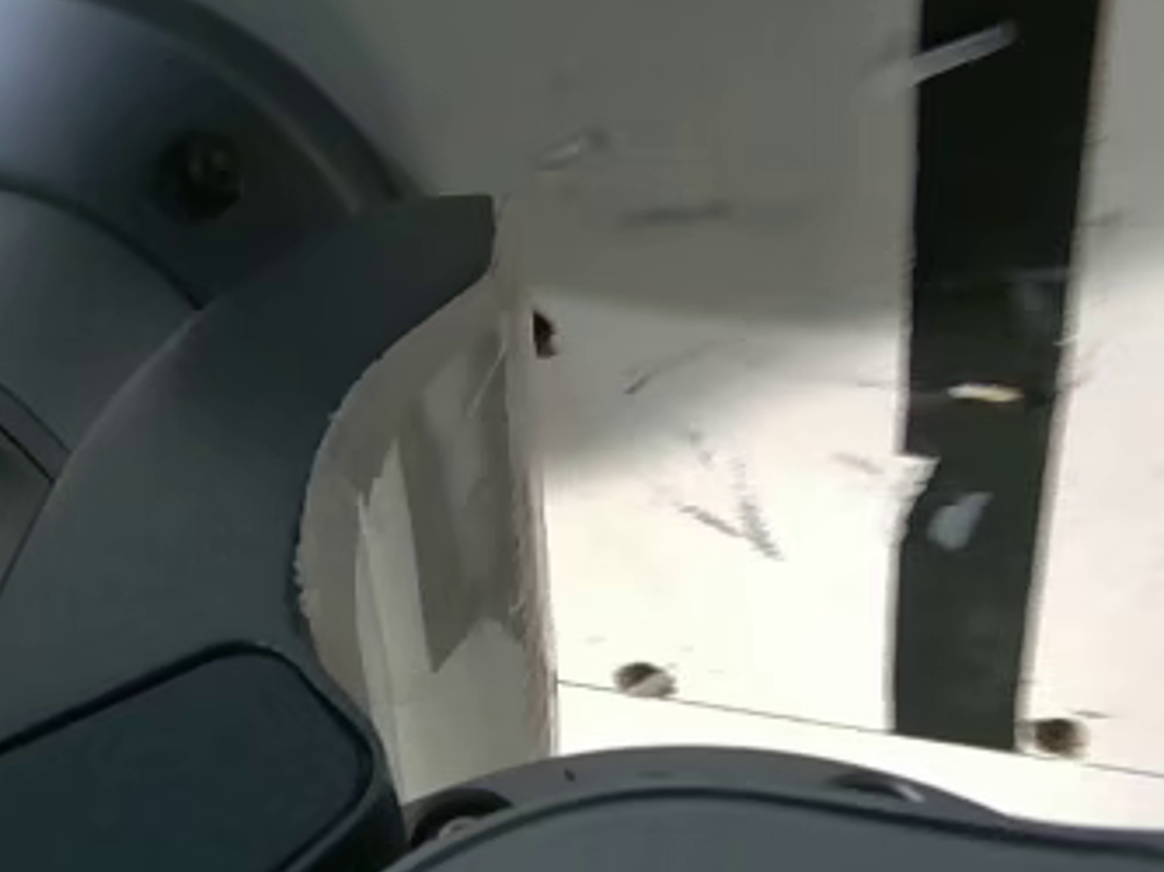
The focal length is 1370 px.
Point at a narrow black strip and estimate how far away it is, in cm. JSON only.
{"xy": [1012, 200], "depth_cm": 16.4}
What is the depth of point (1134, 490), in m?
0.182
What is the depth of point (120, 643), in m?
0.075
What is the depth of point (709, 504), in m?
0.205
